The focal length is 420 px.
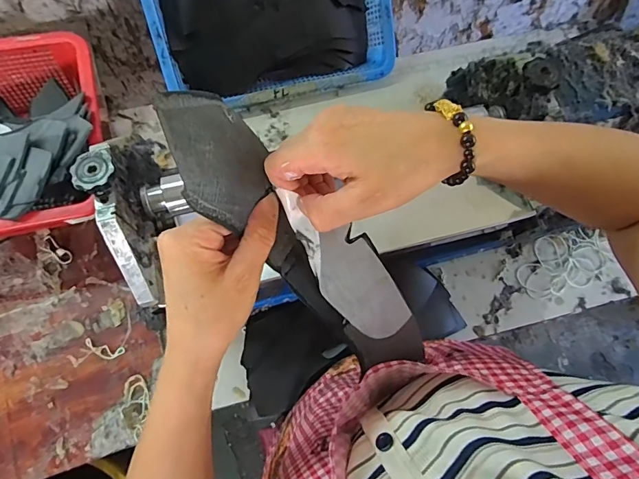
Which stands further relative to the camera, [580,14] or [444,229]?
[580,14]

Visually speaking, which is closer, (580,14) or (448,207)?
(448,207)

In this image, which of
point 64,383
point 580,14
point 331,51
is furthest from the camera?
point 580,14

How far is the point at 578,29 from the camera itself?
0.815m

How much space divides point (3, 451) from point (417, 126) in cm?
66.6

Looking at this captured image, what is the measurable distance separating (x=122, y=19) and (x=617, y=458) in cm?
97.4

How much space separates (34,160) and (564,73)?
2.138ft

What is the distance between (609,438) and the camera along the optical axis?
0.709ft

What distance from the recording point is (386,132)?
242 mm

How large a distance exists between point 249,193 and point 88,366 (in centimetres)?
47.7

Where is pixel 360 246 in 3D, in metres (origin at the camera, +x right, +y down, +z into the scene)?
(0.032, 0.006, 0.328)

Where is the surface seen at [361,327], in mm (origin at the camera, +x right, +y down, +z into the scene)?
(32, 66, 312)

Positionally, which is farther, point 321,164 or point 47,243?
point 47,243

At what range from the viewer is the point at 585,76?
1.583 feet

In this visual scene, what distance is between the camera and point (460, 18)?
1.068m

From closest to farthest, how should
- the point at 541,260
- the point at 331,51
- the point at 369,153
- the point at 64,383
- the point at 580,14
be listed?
the point at 369,153 < the point at 64,383 < the point at 541,260 < the point at 331,51 < the point at 580,14

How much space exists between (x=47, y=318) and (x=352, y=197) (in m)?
0.571

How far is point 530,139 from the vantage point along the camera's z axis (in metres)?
0.262

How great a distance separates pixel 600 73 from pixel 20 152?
708 millimetres

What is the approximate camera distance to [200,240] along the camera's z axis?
0.252m

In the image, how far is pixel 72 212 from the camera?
1.881ft

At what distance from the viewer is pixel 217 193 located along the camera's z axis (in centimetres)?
25.0

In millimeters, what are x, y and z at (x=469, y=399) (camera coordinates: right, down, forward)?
(101, 108, 282)
